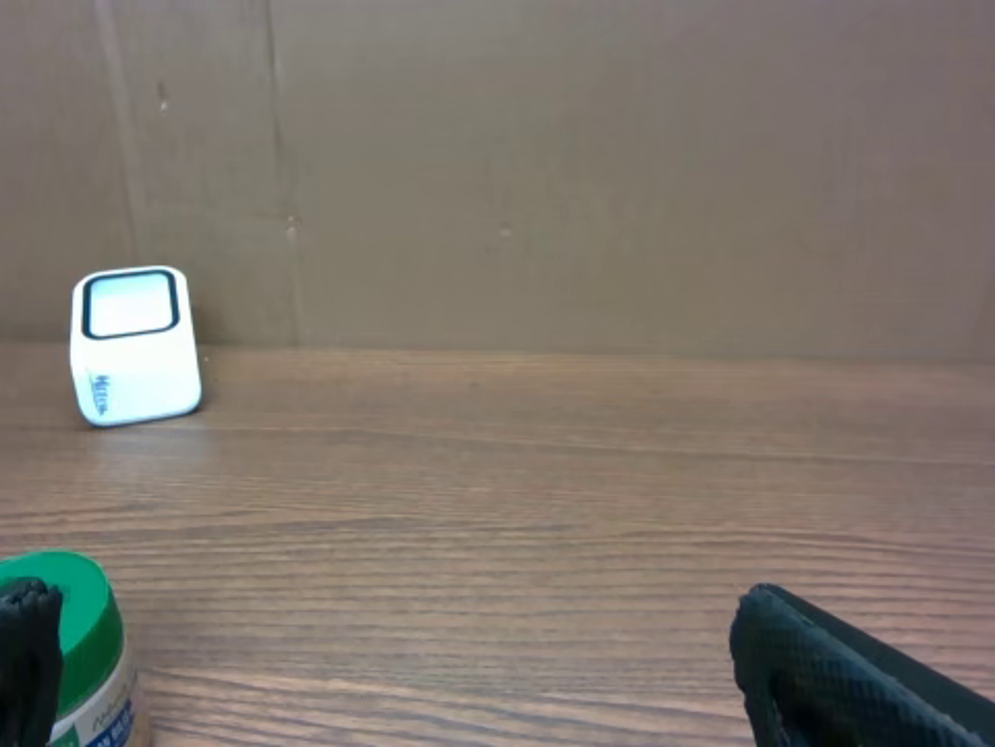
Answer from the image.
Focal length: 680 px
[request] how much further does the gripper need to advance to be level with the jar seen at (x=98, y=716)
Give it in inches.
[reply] 3.4 in
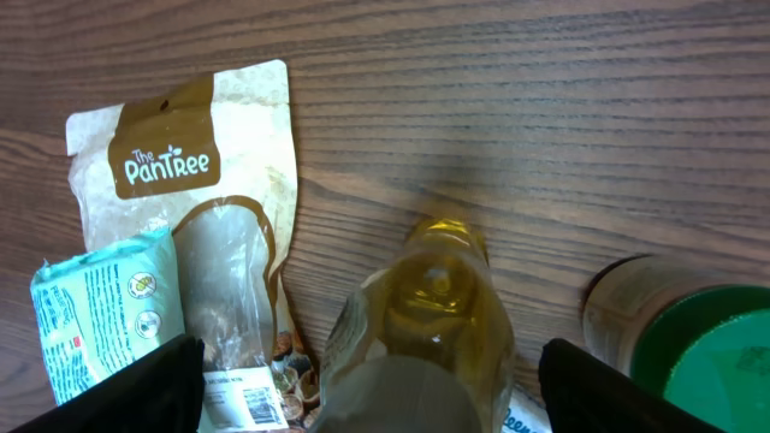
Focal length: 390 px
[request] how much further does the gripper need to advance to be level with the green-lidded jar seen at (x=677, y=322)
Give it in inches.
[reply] 1.1 in
